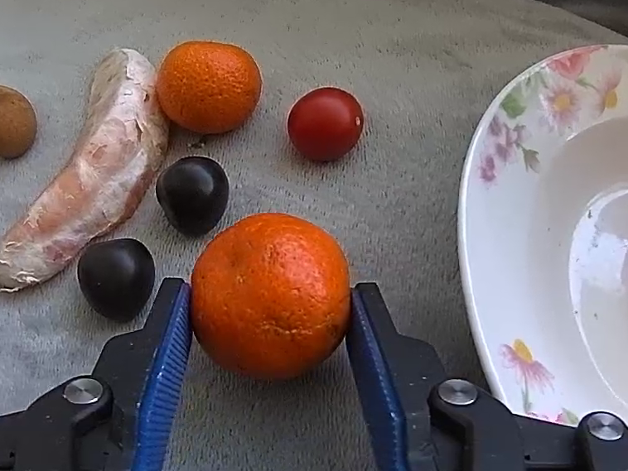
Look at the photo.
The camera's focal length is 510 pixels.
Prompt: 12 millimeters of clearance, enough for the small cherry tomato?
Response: no

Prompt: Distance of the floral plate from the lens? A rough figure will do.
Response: 99 millimeters

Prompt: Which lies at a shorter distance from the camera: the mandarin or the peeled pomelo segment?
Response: the mandarin

